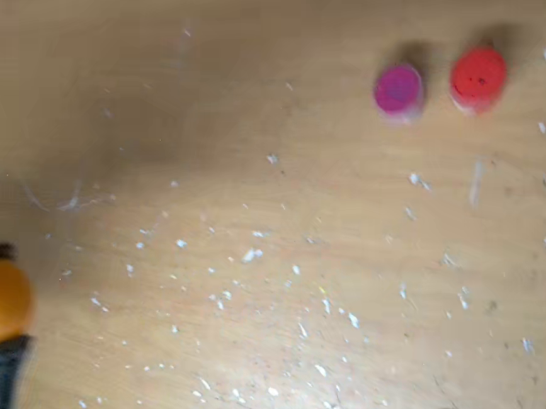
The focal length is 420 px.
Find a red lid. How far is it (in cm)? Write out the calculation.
Location: (481, 72)
Edge pixels: (453, 68), (501, 89)
Apparent size = √((501 − 453)² + (89 − 68)²) = 52 px
Real size ≈ 3.1 cm
Distance from the camera = focal length × real size ÷ apparent size = 420 × 3.1 ÷ 52 = 25.0 cm
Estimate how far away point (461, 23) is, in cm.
29.8
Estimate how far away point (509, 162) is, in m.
0.292
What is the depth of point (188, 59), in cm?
38.7
